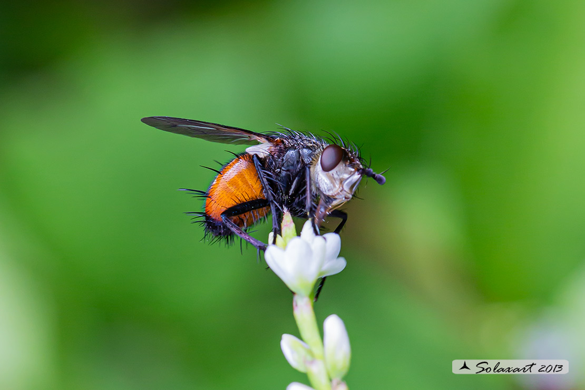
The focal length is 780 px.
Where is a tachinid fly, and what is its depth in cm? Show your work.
Position in the image: (273, 177)
Edge pixels: (142, 119), (382, 183)
Size in pixels = √((382 - 142)² + (183 - 119)²) = 248 px
True size ≈ 1.6 cm
Depth = focal length × true size / size in pixels = 780 × 1.6 / 248 = 5.0 cm
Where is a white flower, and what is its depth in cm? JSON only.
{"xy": [306, 260], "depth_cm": 3.6}
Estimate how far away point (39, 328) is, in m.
0.07
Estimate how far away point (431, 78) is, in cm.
7.2
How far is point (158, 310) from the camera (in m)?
0.07
